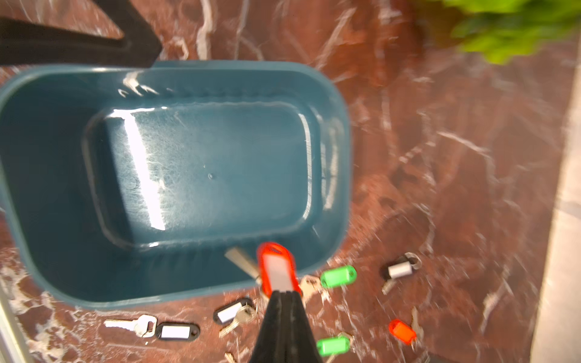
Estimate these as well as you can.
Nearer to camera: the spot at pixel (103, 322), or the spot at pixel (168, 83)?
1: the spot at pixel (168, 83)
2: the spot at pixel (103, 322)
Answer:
1
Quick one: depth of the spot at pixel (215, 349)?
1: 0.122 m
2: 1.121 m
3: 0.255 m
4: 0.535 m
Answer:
3
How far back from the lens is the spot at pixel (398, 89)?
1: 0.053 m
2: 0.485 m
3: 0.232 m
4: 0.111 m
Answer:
3
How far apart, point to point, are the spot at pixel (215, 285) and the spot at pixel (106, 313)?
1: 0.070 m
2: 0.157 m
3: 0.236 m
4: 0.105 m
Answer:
2
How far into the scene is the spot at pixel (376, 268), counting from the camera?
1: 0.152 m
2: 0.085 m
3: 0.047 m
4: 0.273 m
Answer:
4
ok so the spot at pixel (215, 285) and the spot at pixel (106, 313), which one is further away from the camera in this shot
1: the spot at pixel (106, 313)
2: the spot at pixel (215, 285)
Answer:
1
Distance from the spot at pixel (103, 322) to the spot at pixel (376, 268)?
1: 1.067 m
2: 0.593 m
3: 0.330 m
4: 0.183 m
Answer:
3
